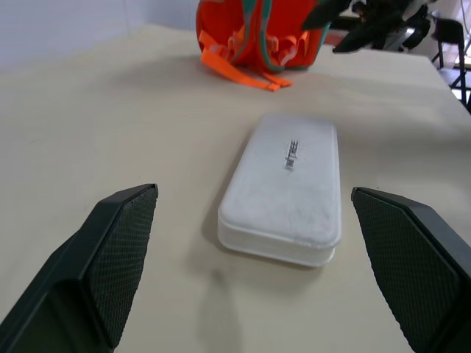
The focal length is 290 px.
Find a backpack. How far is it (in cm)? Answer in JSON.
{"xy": [257, 33], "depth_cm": 43.9}
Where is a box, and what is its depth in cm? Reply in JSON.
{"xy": [291, 184], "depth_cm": 21.1}
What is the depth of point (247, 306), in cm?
16.8
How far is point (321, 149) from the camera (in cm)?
25.1
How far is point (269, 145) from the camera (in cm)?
25.3
